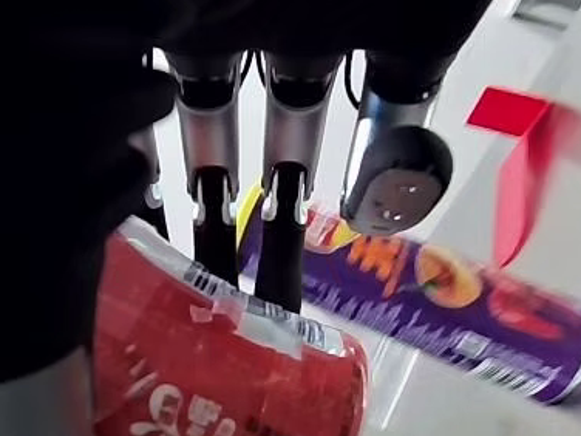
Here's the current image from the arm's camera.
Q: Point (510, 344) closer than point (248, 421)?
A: Nope.
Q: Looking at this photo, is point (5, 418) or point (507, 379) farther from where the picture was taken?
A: Point (507, 379).
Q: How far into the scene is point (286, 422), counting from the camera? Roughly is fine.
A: 92 millimetres.
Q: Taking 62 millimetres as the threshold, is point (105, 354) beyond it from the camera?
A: Yep.
